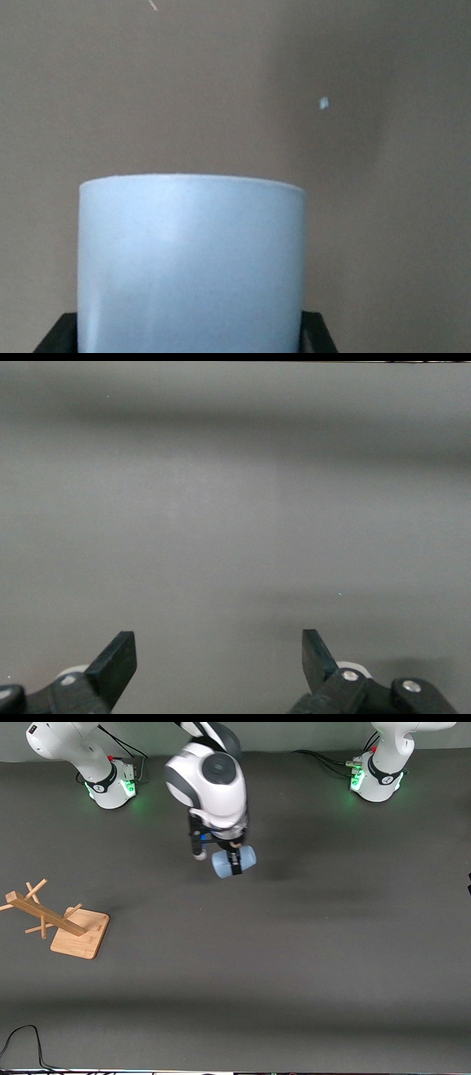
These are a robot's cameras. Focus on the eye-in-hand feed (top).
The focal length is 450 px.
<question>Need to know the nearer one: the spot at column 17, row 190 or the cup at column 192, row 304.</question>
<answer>the cup at column 192, row 304</answer>
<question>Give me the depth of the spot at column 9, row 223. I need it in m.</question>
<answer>0.365 m</answer>
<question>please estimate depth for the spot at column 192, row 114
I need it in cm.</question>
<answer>35.6 cm</answer>
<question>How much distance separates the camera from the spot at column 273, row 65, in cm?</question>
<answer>35.3 cm</answer>
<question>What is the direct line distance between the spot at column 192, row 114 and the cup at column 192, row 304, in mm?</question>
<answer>260 mm</answer>
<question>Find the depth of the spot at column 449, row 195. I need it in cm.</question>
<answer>36.9 cm</answer>
